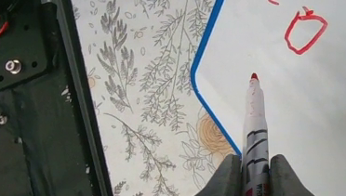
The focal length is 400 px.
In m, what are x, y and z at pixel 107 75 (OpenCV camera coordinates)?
(-0.059, -0.021, 0.405)

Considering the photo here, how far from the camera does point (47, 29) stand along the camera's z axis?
1.438ft

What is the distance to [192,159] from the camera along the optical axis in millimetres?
358

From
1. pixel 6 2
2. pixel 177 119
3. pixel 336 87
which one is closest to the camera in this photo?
pixel 336 87

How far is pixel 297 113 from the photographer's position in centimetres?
23.5

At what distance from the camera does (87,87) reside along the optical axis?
1.367ft

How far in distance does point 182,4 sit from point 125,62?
76mm

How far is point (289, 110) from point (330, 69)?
0.158 feet

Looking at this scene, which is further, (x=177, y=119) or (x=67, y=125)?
(x=67, y=125)

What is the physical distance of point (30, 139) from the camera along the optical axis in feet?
1.399

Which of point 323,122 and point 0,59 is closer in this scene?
point 323,122

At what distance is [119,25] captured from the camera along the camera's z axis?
407mm

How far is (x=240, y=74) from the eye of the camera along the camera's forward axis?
0.887ft

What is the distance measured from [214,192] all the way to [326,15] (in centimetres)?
12.4

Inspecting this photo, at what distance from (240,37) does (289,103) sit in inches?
2.05

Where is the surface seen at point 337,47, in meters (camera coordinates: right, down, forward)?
(0.081, -0.026, 0.188)

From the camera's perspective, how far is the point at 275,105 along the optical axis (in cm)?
25.0

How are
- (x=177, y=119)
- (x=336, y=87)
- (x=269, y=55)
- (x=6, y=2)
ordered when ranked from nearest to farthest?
(x=336, y=87) → (x=269, y=55) → (x=177, y=119) → (x=6, y=2)

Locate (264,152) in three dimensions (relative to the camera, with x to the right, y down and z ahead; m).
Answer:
(0.033, 0.020, 0.142)

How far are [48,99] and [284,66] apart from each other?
0.887 feet

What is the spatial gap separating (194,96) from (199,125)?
27mm

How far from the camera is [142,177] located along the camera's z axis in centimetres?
37.6

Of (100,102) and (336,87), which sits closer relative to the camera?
(336,87)
